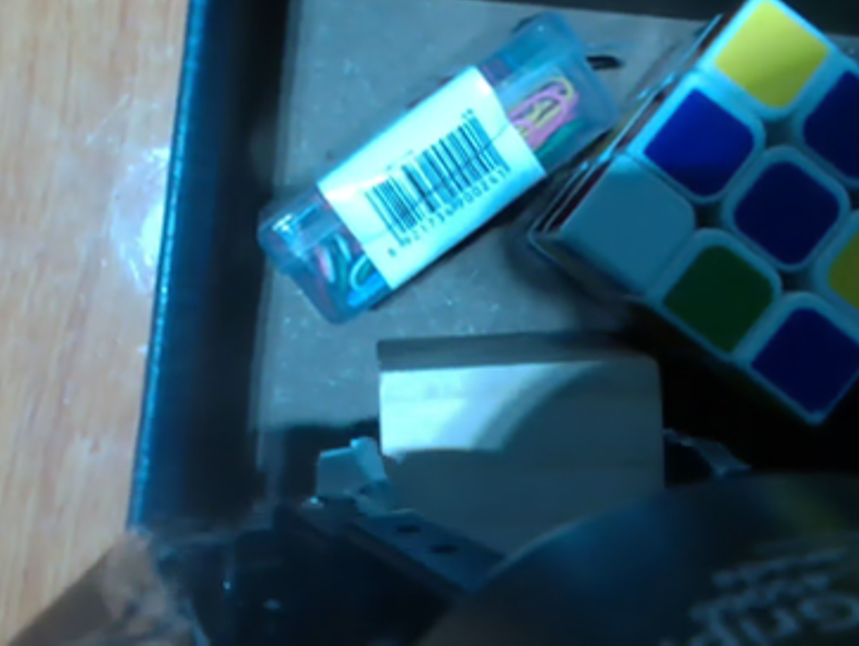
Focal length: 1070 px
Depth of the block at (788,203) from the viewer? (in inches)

7 in.

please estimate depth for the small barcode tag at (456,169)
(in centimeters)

19 cm.

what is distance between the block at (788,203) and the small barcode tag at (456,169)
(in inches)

2 in.

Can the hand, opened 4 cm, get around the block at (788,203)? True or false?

True.

